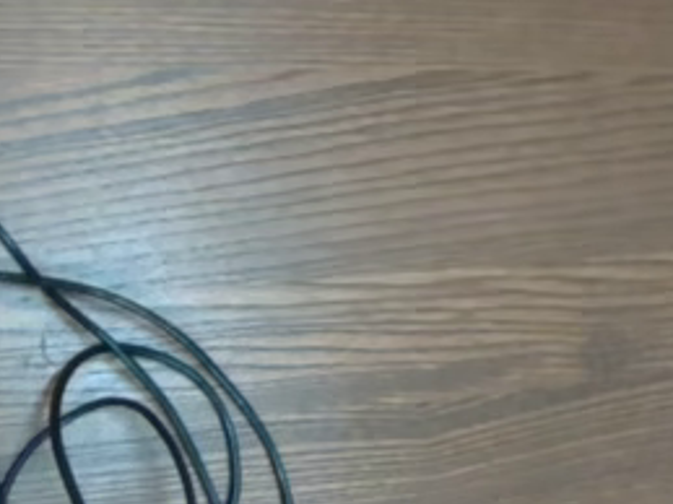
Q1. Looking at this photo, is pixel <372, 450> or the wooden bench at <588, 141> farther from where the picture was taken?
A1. That's the wooden bench at <588, 141>.

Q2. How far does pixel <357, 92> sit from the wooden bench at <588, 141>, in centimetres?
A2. That's roughly 15.5 centimetres.

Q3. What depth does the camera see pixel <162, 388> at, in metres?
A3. That's 0.418 metres.

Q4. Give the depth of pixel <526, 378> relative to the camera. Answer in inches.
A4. Its depth is about 19.6 inches.

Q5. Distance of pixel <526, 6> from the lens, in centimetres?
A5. Roughly 54.9 centimetres.

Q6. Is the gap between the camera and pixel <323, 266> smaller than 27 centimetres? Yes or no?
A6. no

